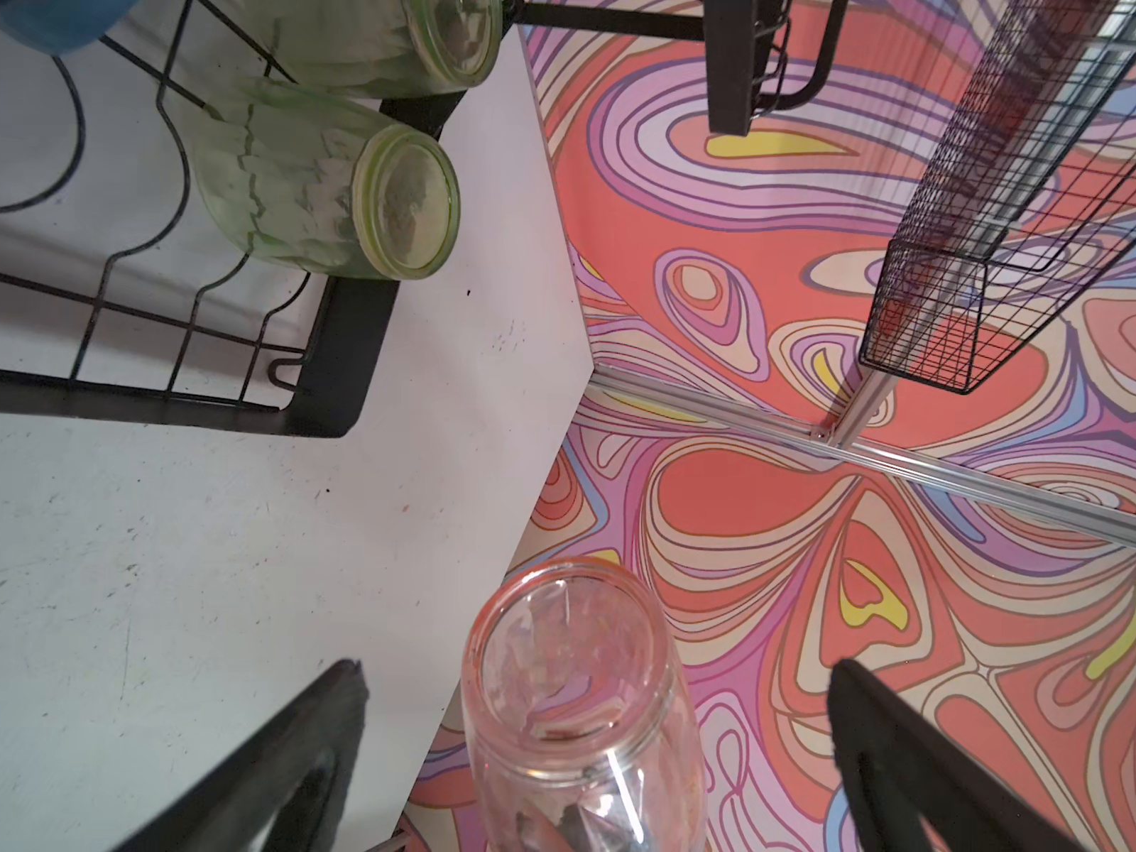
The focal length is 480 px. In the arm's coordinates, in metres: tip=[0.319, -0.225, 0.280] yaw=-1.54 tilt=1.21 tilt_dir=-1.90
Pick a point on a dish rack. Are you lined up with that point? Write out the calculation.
Dish rack: at (77, 312)
Going straight down, the gripper lands: left of the image
Offset right in the image: about 0.050 m
Offset up in the image: about -0.009 m
Image right, in the arm's axes = (cos(yaw), sin(yaw)) = (cos(-1.54), sin(-1.54)) = (0.031, -1.000)
Image up, in the arm's axes = (-sin(yaw), cos(yaw)) = (1.000, 0.031)
Move = offset right * image right + offset up * image up = 0.050 * (0.031, -1.000) + (-0.009) * (1.000, 0.031) = (-0.007, -0.050) m
Target = tip + move = (0.319, -0.225) + (-0.007, -0.050) = (0.312, -0.275) m
Length of the move = sqrt((-0.007)^2 + (-0.050)^2) = 0.050 m
Lined up (within 0.02 m)? 0.050 >= 0.02, so no
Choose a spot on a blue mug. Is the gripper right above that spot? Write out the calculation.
Blue mug: at (68, 33)
Going straight down, the gripper lands: left of the image
Offset right in the image: about 0.075 m
Offset up in the image: about 0.077 m
Image right, in the arm's axes = (cos(yaw), sin(yaw)) = (cos(-1.54), sin(-1.54)) = (0.031, -1.000)
Image up, in the arm's axes = (-sin(yaw), cos(yaw)) = (1.000, 0.031)
Move = offset right * image right + offset up * image up = 0.075 * (0.031, -1.000) + 0.077 * (1.000, 0.031) = (0.079, -0.073) m
Target = tip + move = (0.319, -0.225) + (0.079, -0.073) = (0.398, -0.298) m
Length of the move = sqrt(0.079^2 + (-0.073)^2) = 0.108 m
Lined up (within 0.02 m)? 0.108 >= 0.02, so no
